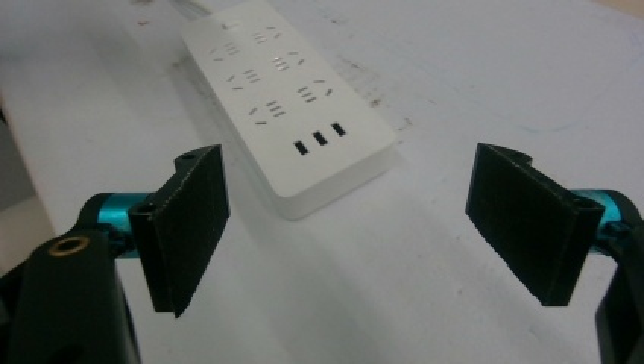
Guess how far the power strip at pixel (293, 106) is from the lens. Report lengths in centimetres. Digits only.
23.1

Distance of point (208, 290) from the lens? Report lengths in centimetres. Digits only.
19.4

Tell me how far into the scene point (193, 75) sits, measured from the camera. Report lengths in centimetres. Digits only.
30.3

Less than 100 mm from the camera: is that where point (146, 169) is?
no

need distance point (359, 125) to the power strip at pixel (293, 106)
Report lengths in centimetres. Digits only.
4.8

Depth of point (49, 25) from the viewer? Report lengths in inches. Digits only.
14.4

